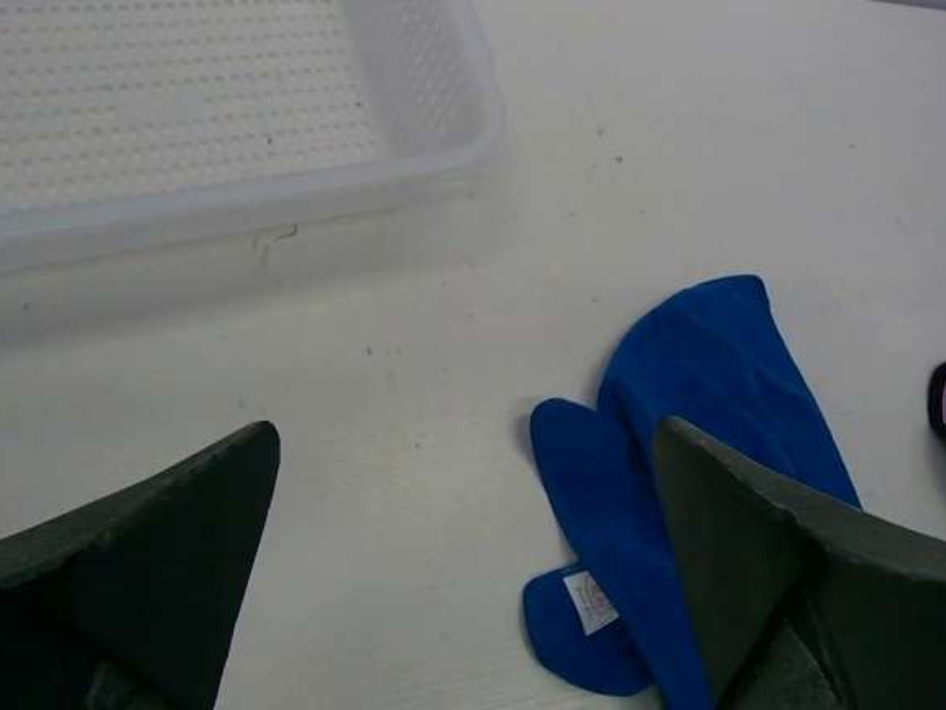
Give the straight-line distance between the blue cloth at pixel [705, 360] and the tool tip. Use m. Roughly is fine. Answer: 0.33 m
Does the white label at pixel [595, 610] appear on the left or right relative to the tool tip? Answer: right
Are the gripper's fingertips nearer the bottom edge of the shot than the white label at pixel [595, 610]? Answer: no
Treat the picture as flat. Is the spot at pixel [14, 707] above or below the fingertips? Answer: below
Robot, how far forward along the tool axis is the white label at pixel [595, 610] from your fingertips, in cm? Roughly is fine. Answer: 4 cm
